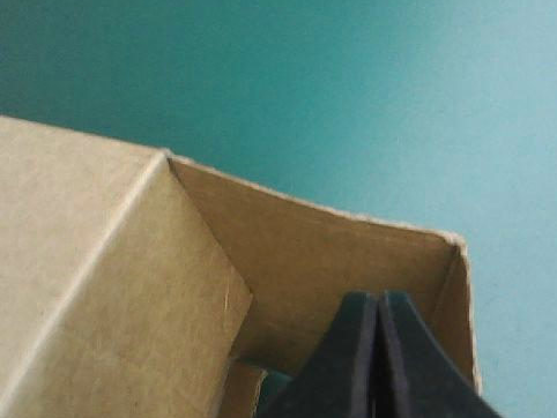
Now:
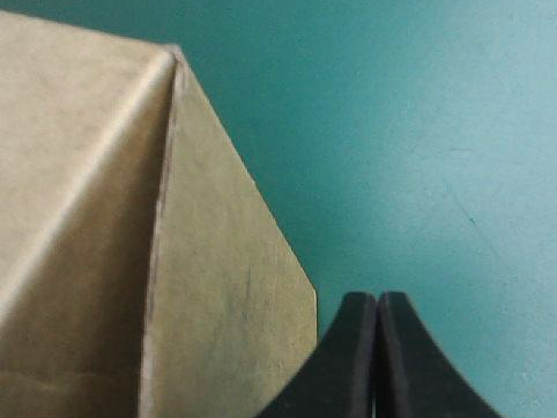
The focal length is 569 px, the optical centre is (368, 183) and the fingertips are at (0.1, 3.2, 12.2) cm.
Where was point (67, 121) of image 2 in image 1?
[103, 188]
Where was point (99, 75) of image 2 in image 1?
[121, 165]
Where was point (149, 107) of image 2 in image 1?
[152, 183]
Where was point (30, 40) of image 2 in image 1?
[76, 145]
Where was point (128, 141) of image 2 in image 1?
[139, 205]
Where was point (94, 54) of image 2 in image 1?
[117, 153]
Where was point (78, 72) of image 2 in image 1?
[107, 163]
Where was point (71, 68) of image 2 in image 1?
[103, 161]
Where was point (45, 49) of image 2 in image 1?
[86, 149]
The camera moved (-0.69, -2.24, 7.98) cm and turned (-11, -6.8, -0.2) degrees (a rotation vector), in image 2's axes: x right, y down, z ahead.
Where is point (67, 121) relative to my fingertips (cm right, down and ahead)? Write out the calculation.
Same point in image 1: (103, 188)
Lens distortion: small
Corrected for the turn = (103, 188) rotated by (11, 6.8, 0.2) degrees = (178, 79)
Parallax in x = 178 − 67 = 111 px
Pixels from centre = 178 − 368 = -190 px
Depth = (focal length × move right − pixels from centre × move ahead) / parallax = (569 × (-0.69) − (-190) × 7.98) / 111 = (-392.61 − (-1516.2)) / 111 = 1123.59 / 111 = 10.1 cm
Right of the camera = (x − centre x) × depth / focal length = (67 − 368) × 10.1 / 569 = -5.3 cm
Down from the camera = (y − centre y) × depth / focal length = (121 − 183) × 10.1 / 569 = -1.1 cm
Offset = (right, down, depth) − fingertips = (-5.3, -1.1, 10.1) − (0.1, 3.2, 12.2) = (-5.4, -4.3, -2.1) cm
Between the fingers? no
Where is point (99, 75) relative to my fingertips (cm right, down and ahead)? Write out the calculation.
Same point in image 1: (121, 165)
Lens distortion: small
Corrected for the turn = (121, 165) rotated by (11, 6.8, 0.2) degrees = (193, 56)
Parallax in x = 193 − 99 = 94 px
Pixels from centre = 193 − 368 = -175 px
Depth = (focal length × move right − pixels from centre × move ahead) / parallax = (569 × (-0.69) − (-175) × 7.98) / 94 = (-392.61 − (-1396.5)) / 94 = 1003.89 / 94 = 10.7 cm
Right of the camera = (x − centre x) × depth / focal length = (99 − 368) × 10.7 / 569 = -5.1 cm
Down from the camera = (y − centre y) × depth / focal length = (75 − 183) × 10.7 / 569 = -2.0 cm
Offset = (right, down, depth) − fingertips = (-5.1, -2.0, 10.7) − (0.1, 3.2, 12.2) = (-5.2, -5.2, -1.5) cm
Between the fingers? no
